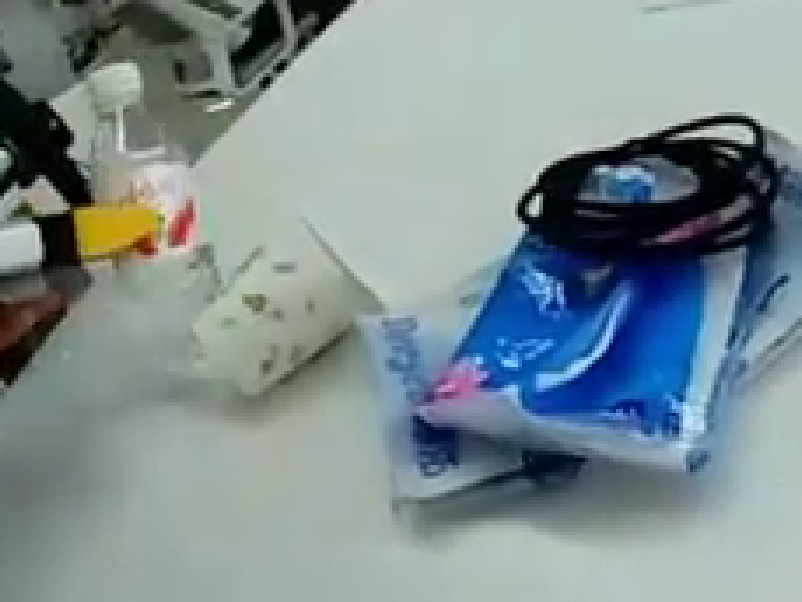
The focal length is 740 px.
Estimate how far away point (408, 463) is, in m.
0.267
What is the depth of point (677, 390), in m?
0.227
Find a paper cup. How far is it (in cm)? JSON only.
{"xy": [295, 299], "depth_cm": 34.0}
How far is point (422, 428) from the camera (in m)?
0.276
